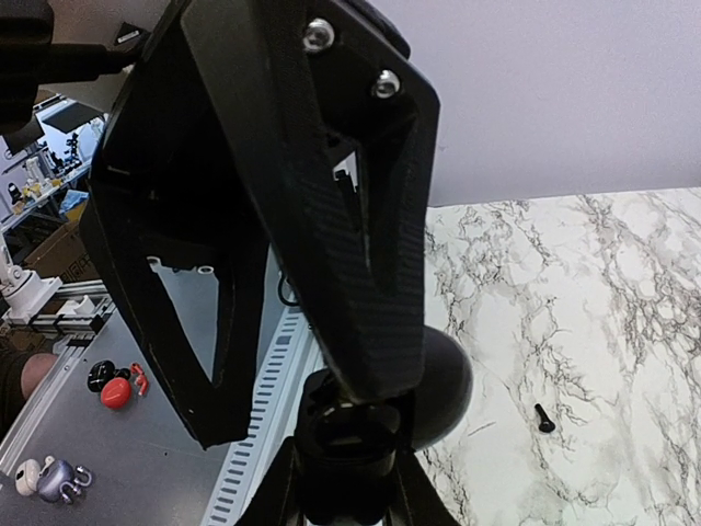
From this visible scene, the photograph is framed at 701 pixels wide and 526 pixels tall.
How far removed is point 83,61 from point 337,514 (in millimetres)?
134

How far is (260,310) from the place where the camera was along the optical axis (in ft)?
0.380

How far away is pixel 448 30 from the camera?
507mm

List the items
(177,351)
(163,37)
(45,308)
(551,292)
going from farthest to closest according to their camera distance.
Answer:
(45,308) → (551,292) → (177,351) → (163,37)

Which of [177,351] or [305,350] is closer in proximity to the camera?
[177,351]

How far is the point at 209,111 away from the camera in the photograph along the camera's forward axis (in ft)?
0.287

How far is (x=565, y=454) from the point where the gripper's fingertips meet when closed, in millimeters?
276

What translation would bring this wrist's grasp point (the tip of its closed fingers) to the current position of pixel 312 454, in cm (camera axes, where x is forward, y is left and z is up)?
(-2.7, 0.7, 1.4)

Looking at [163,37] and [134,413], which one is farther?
[134,413]

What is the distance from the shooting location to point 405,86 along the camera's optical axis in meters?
0.081

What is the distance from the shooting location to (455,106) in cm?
58.3

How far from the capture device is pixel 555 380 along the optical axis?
317 millimetres

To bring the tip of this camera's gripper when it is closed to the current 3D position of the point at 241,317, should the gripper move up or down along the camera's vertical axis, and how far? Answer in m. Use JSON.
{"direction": "up", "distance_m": 0.035}

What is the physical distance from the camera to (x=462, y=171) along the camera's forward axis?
649 mm

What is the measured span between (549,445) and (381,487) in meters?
0.290

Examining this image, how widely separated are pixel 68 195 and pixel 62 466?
9.916 ft

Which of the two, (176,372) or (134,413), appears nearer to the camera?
(176,372)

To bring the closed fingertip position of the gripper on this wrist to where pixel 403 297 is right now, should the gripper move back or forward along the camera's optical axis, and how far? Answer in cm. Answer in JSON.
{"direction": "back", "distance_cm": 3.0}

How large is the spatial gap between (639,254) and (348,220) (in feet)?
1.770

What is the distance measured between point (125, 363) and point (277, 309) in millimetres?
259

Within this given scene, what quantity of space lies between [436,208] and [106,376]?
59.4cm

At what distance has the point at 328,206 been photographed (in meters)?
0.056

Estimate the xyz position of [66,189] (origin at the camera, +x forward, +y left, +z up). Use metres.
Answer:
(2.587, 2.335, 0.608)

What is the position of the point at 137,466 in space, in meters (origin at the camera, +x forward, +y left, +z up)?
(0.346, 0.234, -0.236)

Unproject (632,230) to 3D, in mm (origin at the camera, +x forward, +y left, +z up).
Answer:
(449, -439, 45)

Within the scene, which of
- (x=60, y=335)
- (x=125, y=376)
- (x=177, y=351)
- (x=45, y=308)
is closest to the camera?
(x=177, y=351)

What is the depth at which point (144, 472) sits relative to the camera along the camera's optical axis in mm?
338
